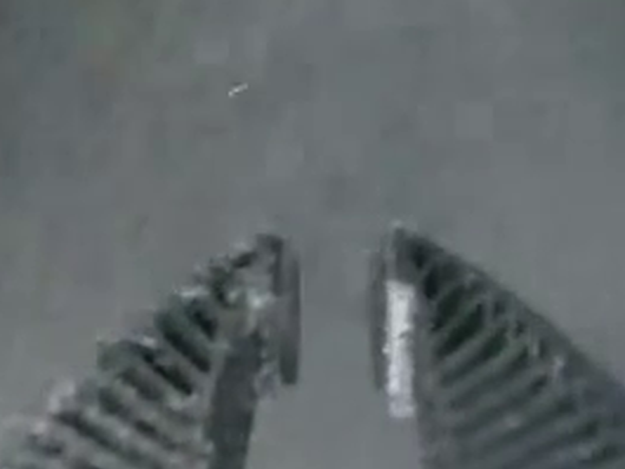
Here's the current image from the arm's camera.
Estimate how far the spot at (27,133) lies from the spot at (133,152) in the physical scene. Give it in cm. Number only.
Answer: 1.9
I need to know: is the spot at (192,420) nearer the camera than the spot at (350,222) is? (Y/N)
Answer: Y
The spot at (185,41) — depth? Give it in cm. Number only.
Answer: 18.5
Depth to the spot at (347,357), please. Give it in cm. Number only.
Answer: 20.8
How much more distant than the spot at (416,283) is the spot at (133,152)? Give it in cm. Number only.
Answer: 7.3
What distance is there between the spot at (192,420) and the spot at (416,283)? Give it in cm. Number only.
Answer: 3.2
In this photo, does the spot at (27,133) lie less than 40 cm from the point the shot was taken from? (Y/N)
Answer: Y
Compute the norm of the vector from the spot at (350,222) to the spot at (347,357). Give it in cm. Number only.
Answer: 2.8
